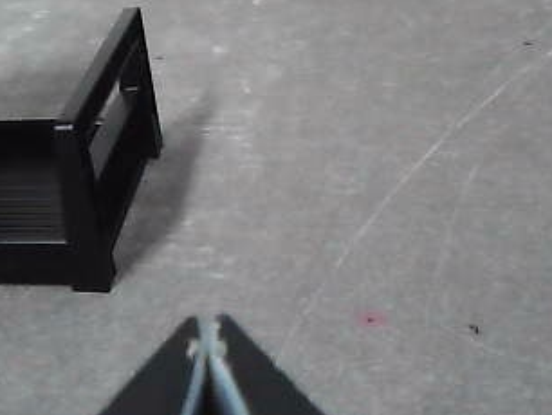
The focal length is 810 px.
1. Give me the difference in range between the spot at 127,199 and the spot at 105,381, the first being farther. [centimetres]
Approx. 8 centimeters
2. The spot at 267,284 is less than 23 centimeters from camera, true?
No
3. depth from camera for the spot at 439,9
[centimetres]
Approx. 55 centimeters
4. Along the viewing direction, how far away is the spot at 475,251, in centimetres?
Approx. 34 centimeters
